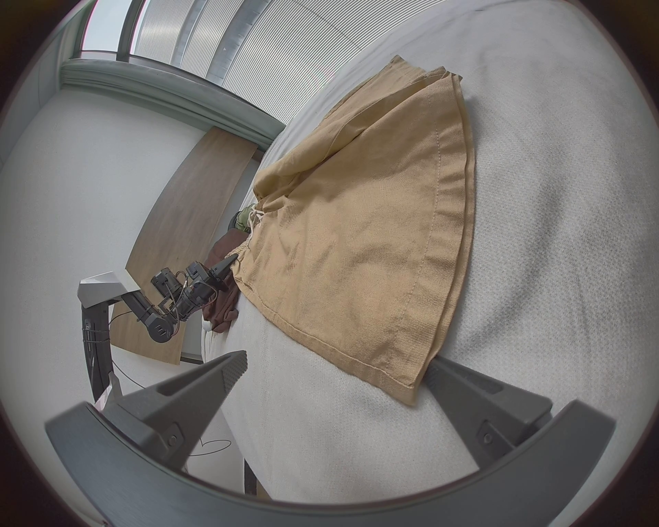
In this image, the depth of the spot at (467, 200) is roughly eighty millimetres.
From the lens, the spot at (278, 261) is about two hundred fifty-seven millimetres away.
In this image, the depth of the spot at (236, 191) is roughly one thousand six millimetres.
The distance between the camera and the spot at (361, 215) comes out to one hundred forty-eight millimetres.
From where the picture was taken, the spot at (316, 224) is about two hundred millimetres away.
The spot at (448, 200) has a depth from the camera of eighty-nine millimetres.
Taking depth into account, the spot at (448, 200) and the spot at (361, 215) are seventy-two millimetres apart.
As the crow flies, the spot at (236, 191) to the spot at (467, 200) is one thousand two hundred fourteen millimetres.
